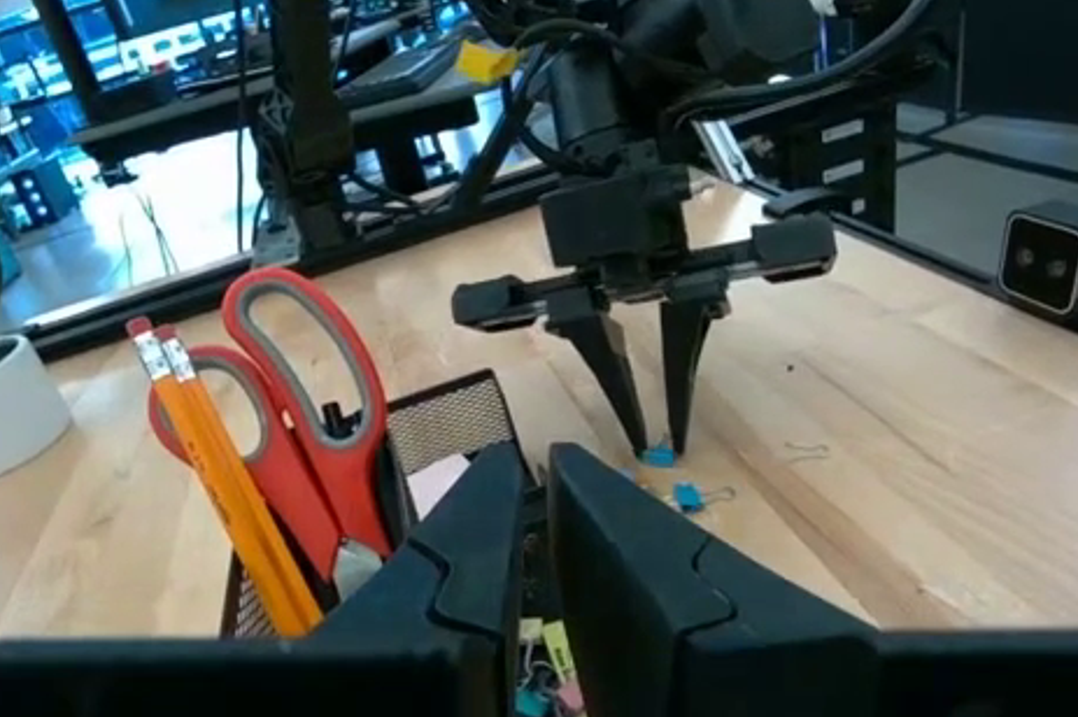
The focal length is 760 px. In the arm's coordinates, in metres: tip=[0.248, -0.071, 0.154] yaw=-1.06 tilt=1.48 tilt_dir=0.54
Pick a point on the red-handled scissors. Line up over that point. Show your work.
Red-handled scissors: at (306, 413)
Spot straight below the gripper: below the image
Error right in the image ≈ -0.071 m
Error up in the image ≈ 0.118 m
Image right, in the arm's axes = (cos(yaw), sin(yaw)) = (cos(-1.06), sin(-1.06)) = (0.489, -0.872)
Image up, in the arm's axes = (-sin(yaw), cos(yaw)) = (0.872, 0.489)
Move = error right × image right + error up × image up = -0.071 × (0.489, -0.872) + 0.118 × (0.872, 0.489) = (0.068, 0.120) m
Target = tip + move = (0.248, -0.071) + (0.068, 0.120) = (0.316, 0.049) m
Distance to move = √(0.068² + 0.120²) = 0.138 m
Lined up already (within 0.02 m)? 0.138 ≥ 0.02, so no
